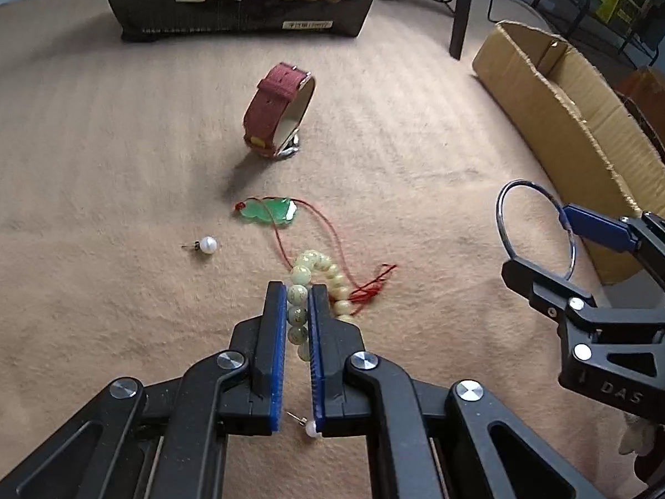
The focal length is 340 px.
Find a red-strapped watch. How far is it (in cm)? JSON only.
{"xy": [279, 105], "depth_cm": 17.6}
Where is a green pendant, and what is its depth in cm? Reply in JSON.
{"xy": [279, 208], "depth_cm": 19.7}
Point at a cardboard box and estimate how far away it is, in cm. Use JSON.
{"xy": [581, 170], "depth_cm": 19.9}
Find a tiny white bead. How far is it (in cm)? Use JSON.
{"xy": [297, 293], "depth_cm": 12.3}
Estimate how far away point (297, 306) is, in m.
0.122
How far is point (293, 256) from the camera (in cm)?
18.3
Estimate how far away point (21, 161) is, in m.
0.187
